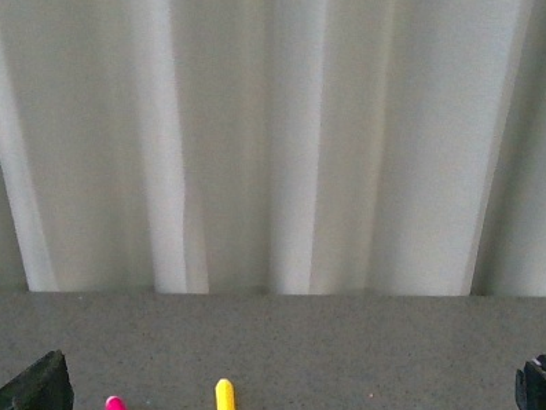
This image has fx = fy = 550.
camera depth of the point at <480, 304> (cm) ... 62.3
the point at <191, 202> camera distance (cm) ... 58.8
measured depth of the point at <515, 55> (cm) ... 54.1
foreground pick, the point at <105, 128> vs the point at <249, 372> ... point at <249, 372>
